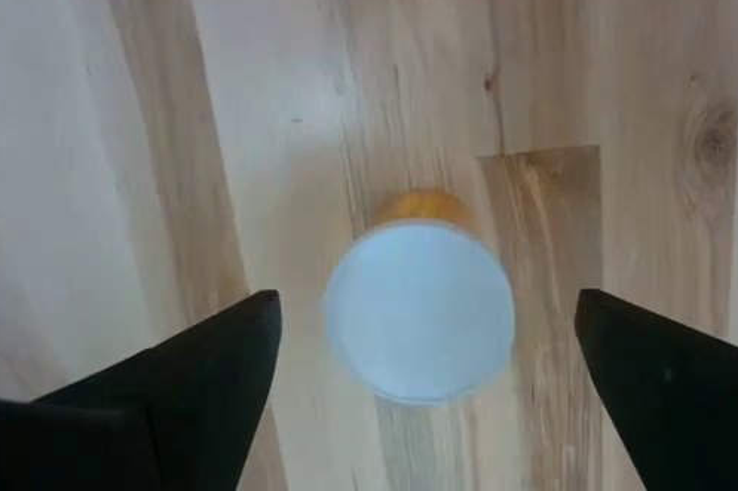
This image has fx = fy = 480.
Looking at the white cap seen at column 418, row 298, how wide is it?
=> 43 mm
